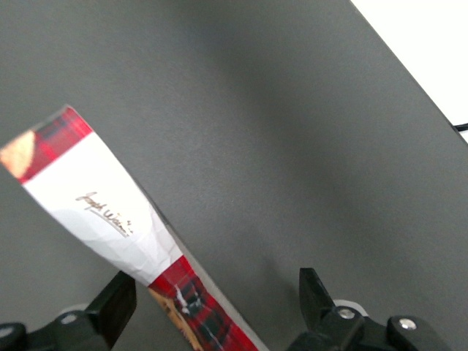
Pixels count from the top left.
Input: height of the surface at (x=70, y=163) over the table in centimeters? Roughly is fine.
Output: Approx. 9cm
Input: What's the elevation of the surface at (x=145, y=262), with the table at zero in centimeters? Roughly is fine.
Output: Approx. 8cm
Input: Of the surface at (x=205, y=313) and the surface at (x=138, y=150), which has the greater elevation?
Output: The surface at (x=205, y=313)
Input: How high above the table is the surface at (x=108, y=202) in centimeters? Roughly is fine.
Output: Approx. 8cm
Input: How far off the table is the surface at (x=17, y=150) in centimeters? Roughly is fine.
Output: Approx. 9cm
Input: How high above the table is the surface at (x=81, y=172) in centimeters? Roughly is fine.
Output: Approx. 9cm
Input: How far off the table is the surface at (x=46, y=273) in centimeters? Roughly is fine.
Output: Approx. 0cm
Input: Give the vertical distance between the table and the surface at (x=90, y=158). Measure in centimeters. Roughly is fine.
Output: Approx. 9cm
